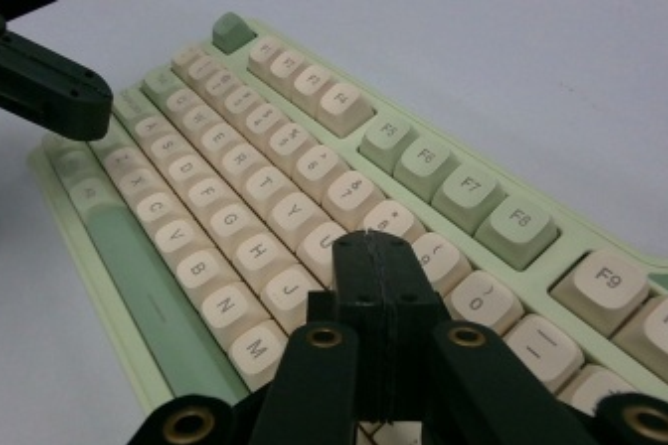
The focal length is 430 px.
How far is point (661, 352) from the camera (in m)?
0.10
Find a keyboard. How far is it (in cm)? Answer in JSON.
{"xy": [257, 157], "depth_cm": 17.0}
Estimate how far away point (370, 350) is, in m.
0.07
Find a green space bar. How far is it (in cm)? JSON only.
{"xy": [197, 368], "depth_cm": 12.7}
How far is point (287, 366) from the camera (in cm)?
6.2
